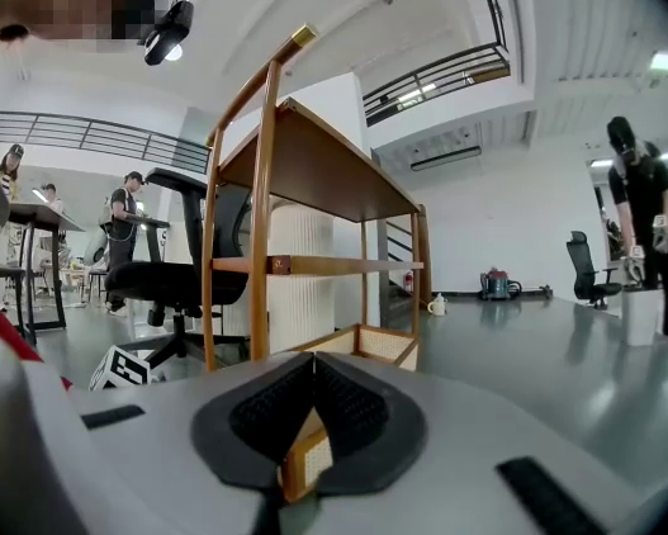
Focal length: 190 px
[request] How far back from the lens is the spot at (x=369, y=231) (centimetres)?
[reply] 101.0 cm
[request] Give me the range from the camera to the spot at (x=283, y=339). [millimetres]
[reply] 688 mm
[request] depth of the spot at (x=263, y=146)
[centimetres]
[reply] 19.8 cm
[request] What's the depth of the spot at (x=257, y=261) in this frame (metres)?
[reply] 0.197 m
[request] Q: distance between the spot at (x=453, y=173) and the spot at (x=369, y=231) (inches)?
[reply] 113.2 in
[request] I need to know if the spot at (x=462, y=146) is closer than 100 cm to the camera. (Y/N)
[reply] N
